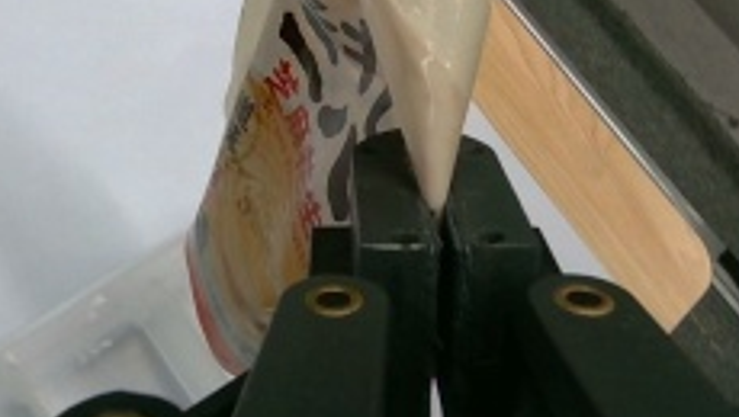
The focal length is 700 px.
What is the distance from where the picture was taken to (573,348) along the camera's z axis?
0.213ft

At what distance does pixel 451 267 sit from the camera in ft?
0.268

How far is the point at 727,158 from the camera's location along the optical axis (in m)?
1.342

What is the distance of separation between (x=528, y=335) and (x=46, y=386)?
0.251m

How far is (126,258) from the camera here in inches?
11.81

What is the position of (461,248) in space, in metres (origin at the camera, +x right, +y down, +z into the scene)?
(0.010, 0.004, 0.079)

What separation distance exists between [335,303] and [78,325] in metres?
0.242

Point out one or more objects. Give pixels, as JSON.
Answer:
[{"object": "pouch", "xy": [319, 81]}]

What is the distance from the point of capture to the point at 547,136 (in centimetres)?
42.7

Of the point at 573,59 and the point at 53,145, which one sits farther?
the point at 573,59

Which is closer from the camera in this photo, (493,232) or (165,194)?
(493,232)

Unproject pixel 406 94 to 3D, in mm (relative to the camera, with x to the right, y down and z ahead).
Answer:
(5, -15, 89)

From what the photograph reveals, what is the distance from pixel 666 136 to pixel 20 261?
49.16 inches

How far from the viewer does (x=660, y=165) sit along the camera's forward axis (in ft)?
4.186

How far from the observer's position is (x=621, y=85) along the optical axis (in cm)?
131.6

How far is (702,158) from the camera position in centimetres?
132.0

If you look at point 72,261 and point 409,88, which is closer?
point 409,88
